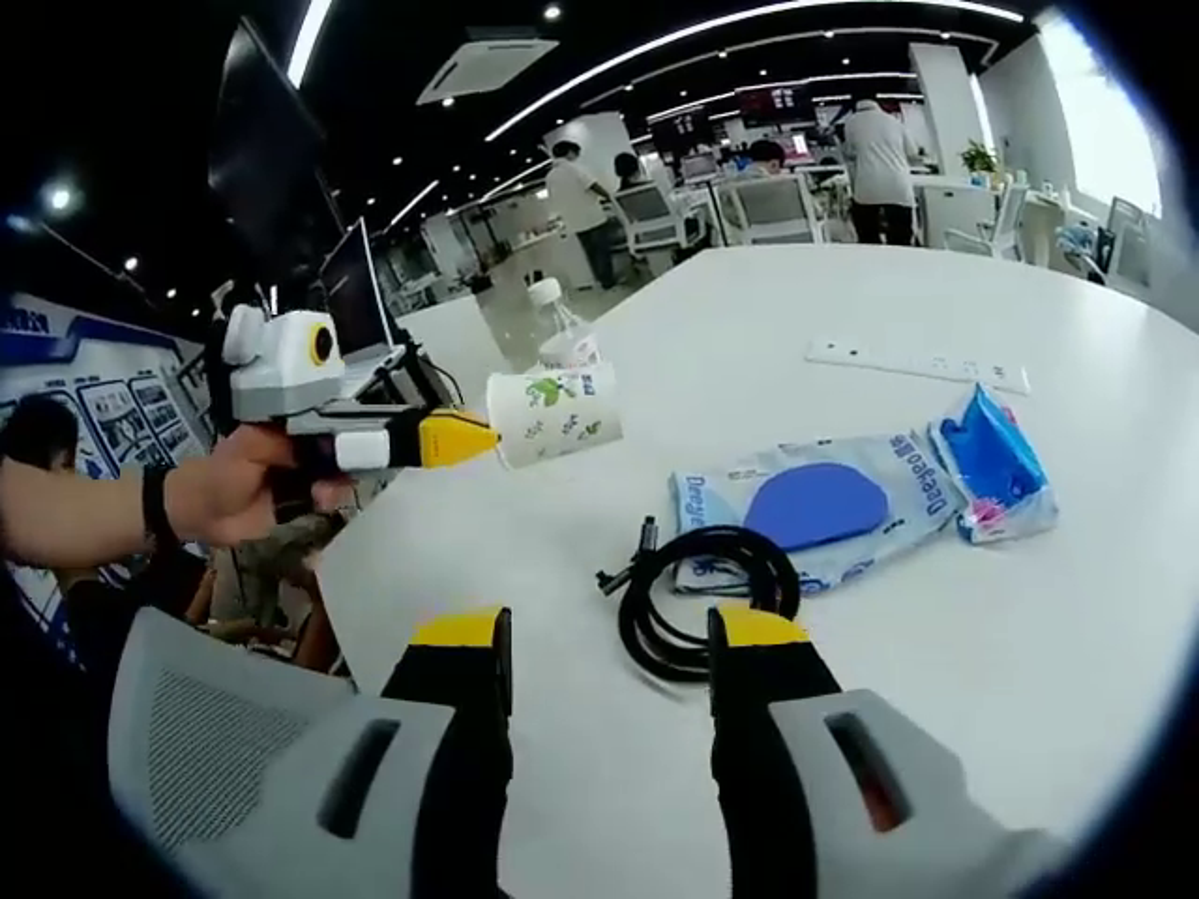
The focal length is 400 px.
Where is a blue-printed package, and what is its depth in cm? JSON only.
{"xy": [926, 501], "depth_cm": 20.9}
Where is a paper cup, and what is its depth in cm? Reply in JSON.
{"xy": [544, 412], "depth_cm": 23.5}
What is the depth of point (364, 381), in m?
0.542
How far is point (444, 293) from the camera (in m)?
4.956
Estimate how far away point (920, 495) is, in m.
0.215
